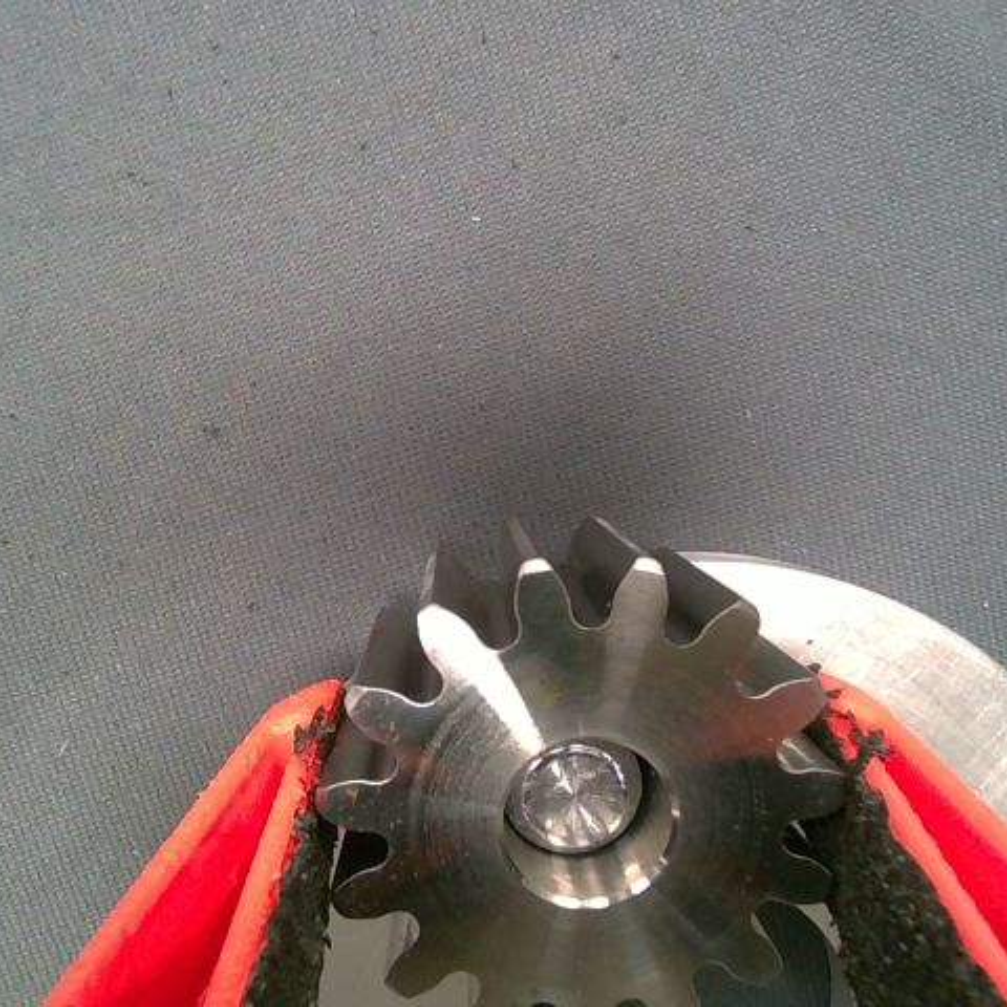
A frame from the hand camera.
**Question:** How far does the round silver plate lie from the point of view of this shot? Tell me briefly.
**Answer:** 108 mm, roughly.

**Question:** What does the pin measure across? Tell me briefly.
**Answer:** Somewhere near 13 mm.

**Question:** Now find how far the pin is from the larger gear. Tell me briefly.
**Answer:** I get 12 mm.

